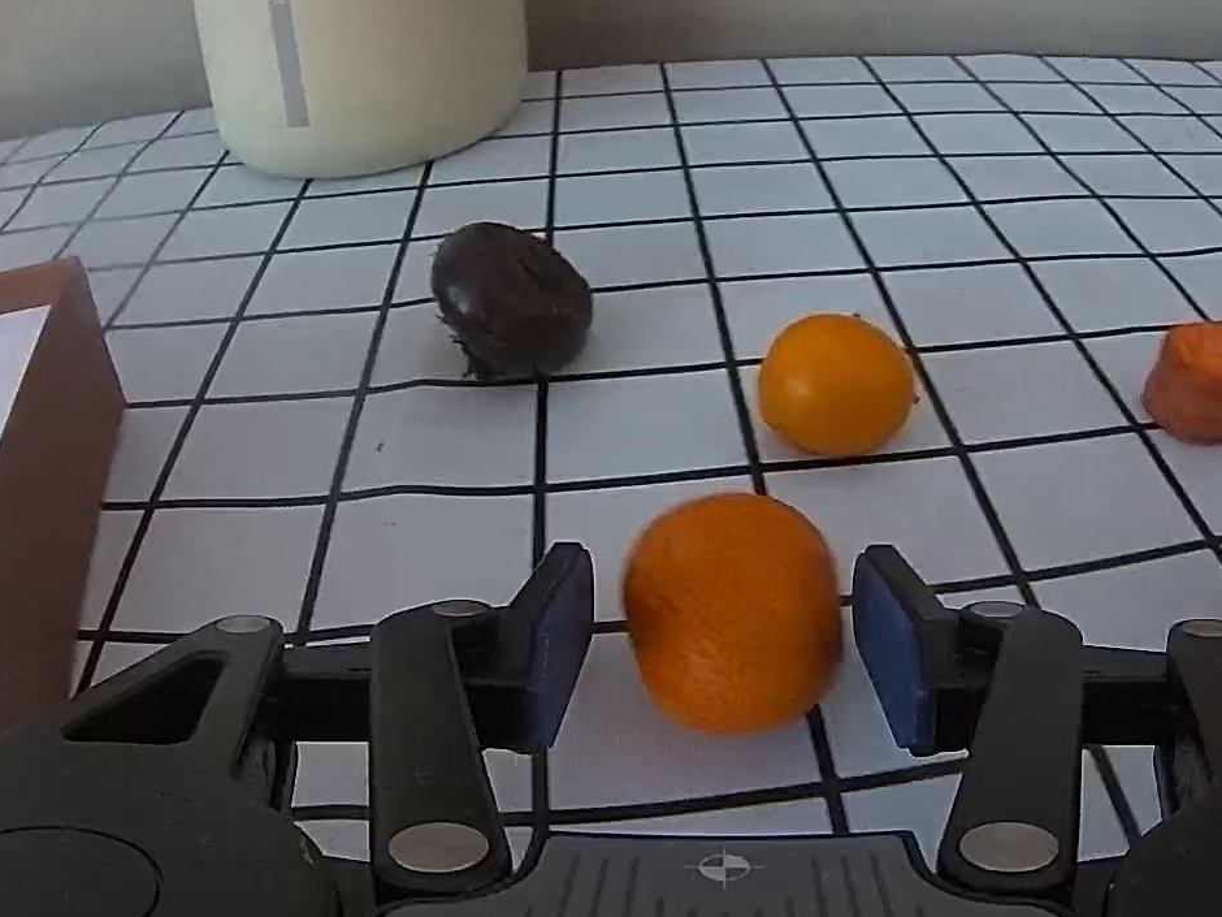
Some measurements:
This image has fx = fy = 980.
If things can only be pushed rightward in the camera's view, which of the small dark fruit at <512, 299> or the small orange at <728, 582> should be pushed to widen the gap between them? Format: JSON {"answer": "the small orange"}
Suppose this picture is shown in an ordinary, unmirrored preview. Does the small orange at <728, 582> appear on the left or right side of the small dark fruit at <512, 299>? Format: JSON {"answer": "right"}
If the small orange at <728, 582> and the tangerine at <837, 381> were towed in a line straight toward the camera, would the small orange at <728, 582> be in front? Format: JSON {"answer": "yes"}
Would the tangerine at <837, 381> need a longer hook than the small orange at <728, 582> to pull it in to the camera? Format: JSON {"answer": "yes"}
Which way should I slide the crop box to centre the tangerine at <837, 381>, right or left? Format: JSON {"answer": "right"}
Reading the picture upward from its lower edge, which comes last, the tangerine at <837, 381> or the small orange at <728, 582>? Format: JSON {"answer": "the tangerine"}
